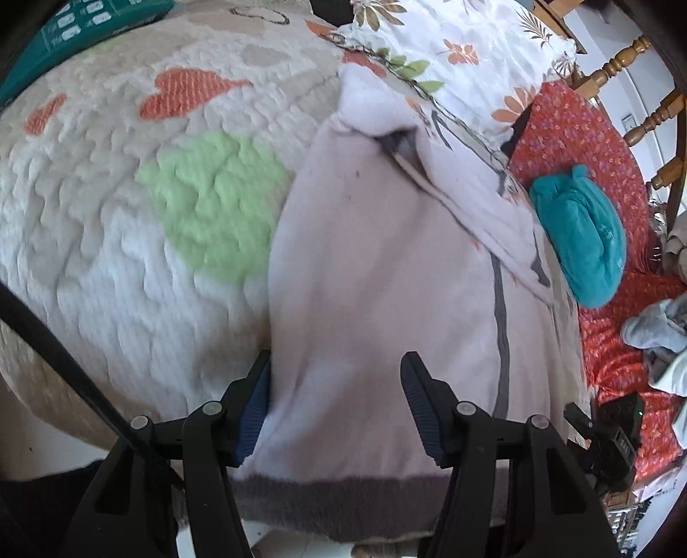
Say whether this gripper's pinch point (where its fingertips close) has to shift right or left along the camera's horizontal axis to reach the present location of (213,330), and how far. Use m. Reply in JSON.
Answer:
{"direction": "left", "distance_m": 0.056}

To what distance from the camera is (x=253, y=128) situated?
0.150 metres

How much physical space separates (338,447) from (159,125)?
0.714 feet

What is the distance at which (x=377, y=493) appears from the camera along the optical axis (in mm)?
124

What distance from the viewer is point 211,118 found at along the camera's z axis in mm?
132

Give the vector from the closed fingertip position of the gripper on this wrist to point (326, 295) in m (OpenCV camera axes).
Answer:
(-0.007, -0.030, 0.007)

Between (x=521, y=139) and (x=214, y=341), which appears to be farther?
(x=521, y=139)

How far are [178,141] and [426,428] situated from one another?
0.612ft

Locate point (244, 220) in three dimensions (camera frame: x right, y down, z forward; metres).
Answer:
(-0.048, -0.034, 0.125)

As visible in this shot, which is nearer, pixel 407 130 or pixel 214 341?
pixel 214 341

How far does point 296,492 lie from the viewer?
10.6 cm

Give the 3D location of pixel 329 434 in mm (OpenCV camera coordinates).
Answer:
(-5, 76, 122)

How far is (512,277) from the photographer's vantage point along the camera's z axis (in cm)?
26.6

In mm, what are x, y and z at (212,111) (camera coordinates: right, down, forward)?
(-87, -120, 134)

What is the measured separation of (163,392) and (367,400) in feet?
0.341

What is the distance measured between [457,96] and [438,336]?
0.453 m

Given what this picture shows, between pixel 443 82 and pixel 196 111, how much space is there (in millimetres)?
435

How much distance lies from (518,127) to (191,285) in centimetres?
70.2

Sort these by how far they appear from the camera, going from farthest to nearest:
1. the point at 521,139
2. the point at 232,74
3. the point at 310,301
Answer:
the point at 521,139
the point at 232,74
the point at 310,301

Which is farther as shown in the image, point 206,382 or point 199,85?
point 199,85

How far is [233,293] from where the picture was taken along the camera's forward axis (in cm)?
11.4

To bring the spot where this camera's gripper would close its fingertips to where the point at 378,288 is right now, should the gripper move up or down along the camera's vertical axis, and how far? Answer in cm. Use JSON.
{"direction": "up", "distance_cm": 3.4}

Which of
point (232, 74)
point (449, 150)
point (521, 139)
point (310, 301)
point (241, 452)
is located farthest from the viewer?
point (521, 139)

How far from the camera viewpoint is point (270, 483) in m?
0.103

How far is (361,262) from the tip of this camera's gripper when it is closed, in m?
0.057

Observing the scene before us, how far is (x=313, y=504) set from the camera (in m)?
0.107

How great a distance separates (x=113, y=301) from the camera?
0.085 m
